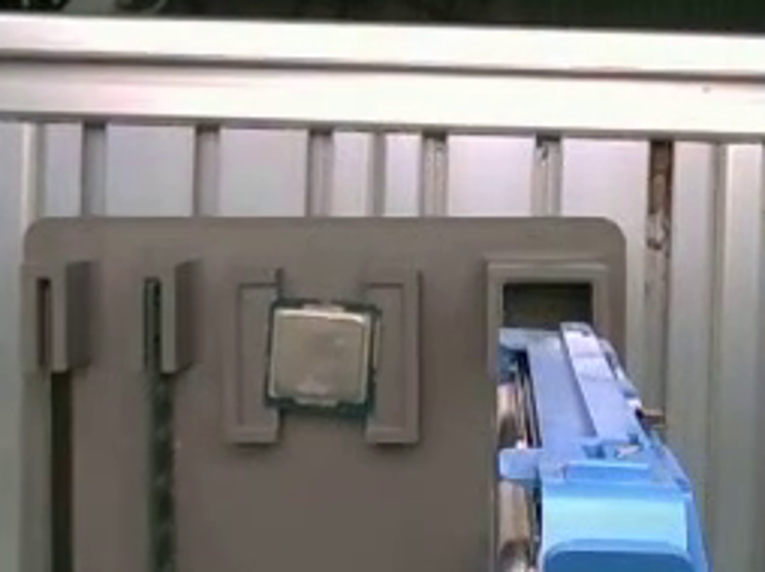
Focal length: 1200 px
Operator: the square silver processor near 317,344 how wide
A rough figure will do.
Robot: 4 cm
